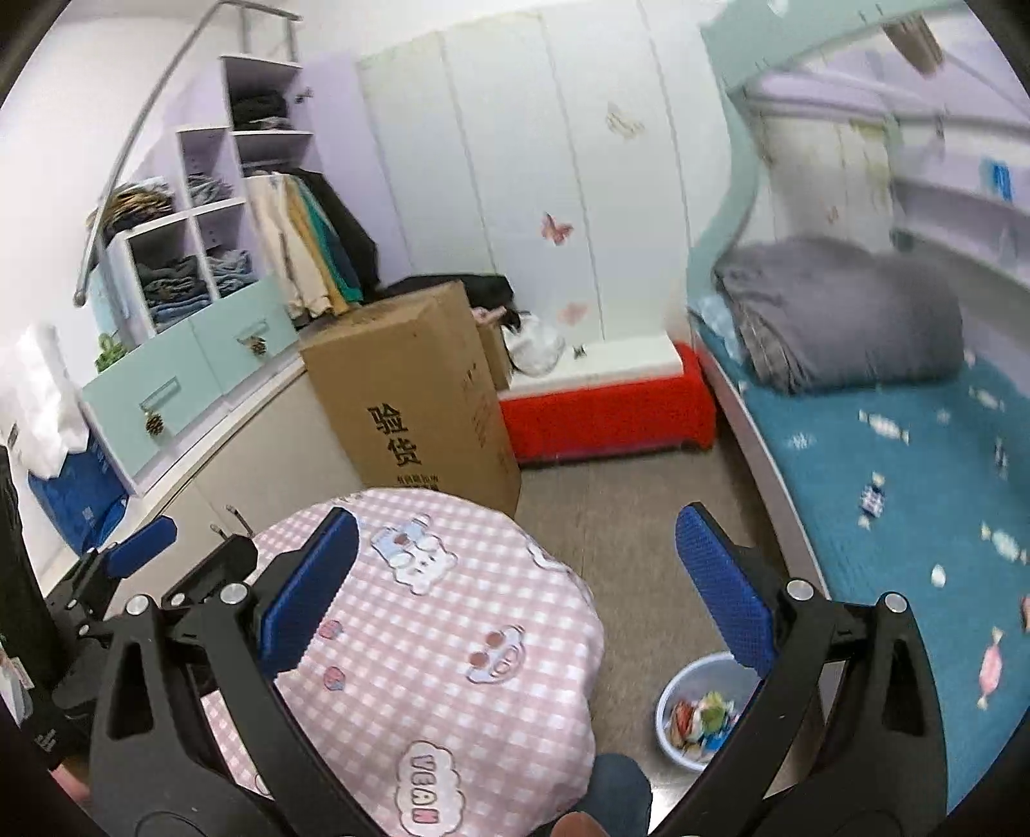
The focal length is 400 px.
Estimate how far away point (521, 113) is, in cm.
123.3
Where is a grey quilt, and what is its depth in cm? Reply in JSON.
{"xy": [824, 312], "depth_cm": 84.0}
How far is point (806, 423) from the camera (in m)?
0.828
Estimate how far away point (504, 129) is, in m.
1.276
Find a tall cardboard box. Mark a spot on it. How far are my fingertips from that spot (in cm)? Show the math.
Where the fingertips would meet: at (521, 506), depth ≈ 12.9 cm
Tall cardboard box: at (402, 382), depth ≈ 104.7 cm
Forward = object depth - fingertip depth = 104.7 - 12.9 = 91.8 cm
Right of the fingertips ≈ -31.3 cm
Down from the fingertips ≈ -7.6 cm
Distance = √(forward² + right² + down²) = √(91.8² + (-31.3)² + (-7.6)²) = 97.3 cm
